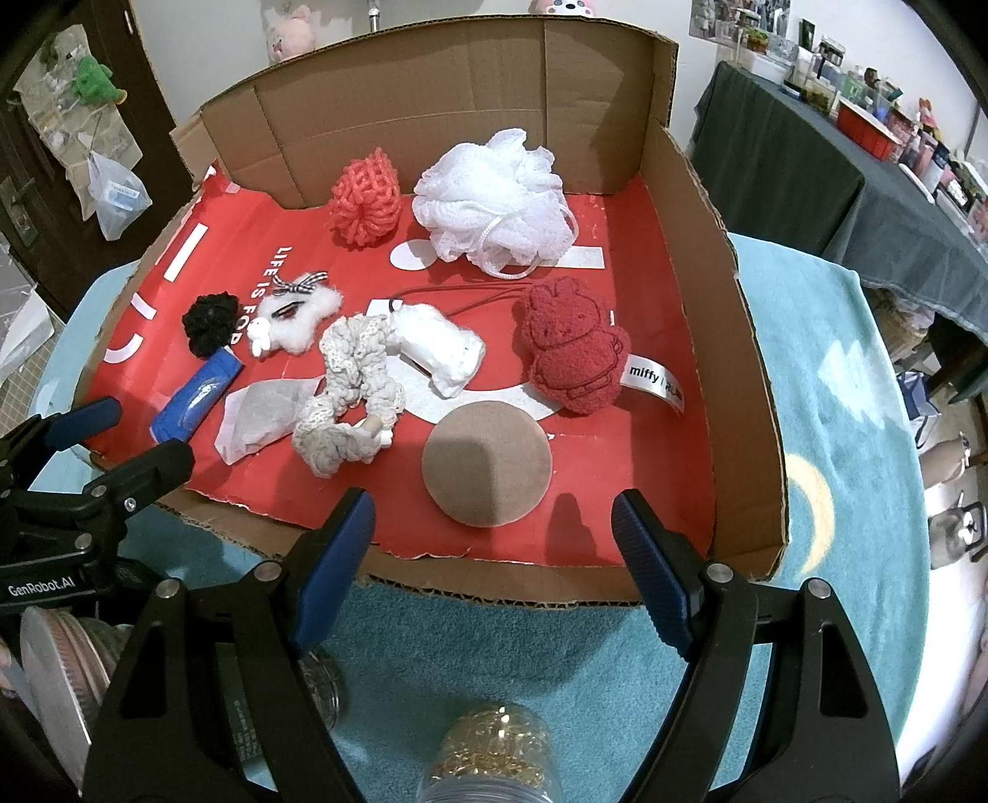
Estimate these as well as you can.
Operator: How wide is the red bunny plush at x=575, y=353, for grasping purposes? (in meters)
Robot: 0.045 m
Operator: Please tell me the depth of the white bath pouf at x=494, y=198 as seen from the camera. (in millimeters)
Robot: 177 mm
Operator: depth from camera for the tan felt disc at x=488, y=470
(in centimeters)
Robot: 15.3 cm
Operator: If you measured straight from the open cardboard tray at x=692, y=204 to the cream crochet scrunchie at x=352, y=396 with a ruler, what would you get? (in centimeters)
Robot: 18.3 cm
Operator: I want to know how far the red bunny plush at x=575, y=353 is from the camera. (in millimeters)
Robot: 154 mm
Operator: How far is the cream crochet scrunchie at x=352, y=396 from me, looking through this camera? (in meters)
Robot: 0.169 m
